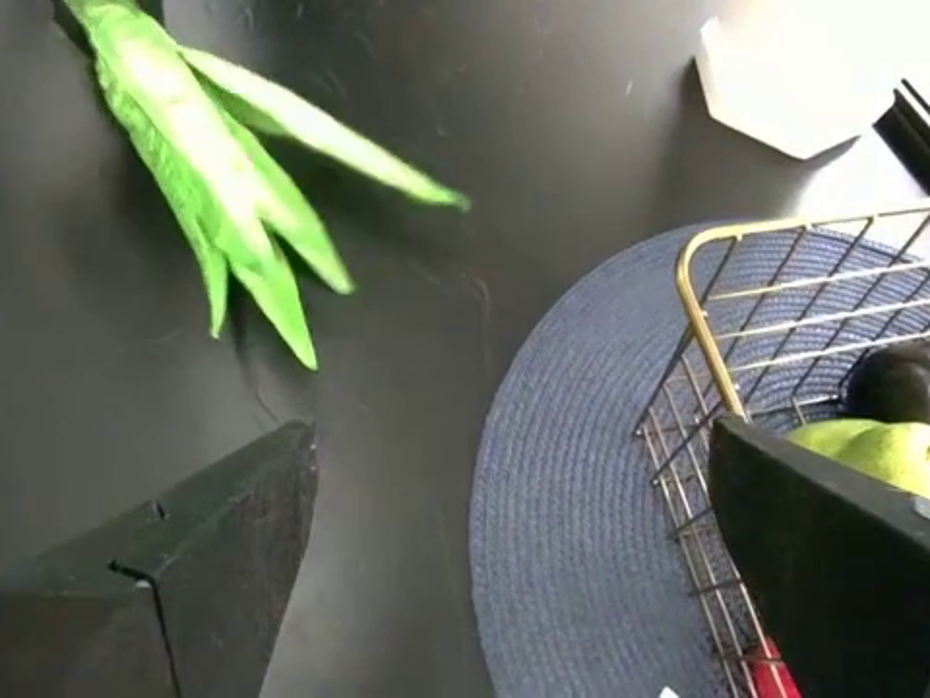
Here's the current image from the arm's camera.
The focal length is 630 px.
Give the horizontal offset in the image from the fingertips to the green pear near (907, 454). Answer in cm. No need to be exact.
Roughly 14 centimetres to the right for the green pear near (907, 454).
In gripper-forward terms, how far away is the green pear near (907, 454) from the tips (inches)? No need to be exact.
About 3 inches.
